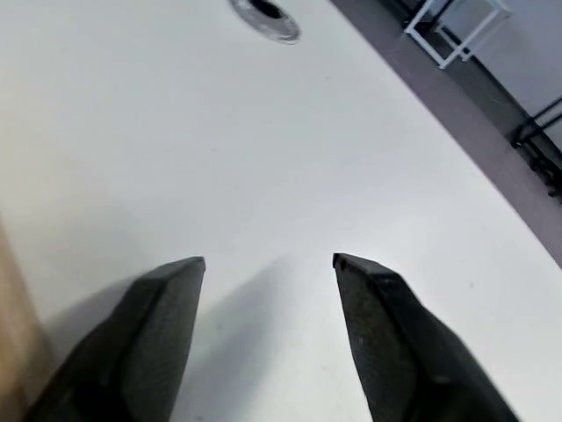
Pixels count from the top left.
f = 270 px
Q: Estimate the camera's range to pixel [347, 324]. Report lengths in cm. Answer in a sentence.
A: The distance from the camera to pixel [347, 324] comes out to 9.3 cm.
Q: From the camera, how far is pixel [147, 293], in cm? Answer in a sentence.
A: In camera coordinates, pixel [147, 293] has a depth of 6.7 cm.
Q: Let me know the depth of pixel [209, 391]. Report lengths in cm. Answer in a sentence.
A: From the look of it, pixel [209, 391] is 9.8 cm from the camera.
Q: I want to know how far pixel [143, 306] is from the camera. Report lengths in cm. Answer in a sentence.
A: Pixel [143, 306] appears at a camera distance of 6.3 cm.
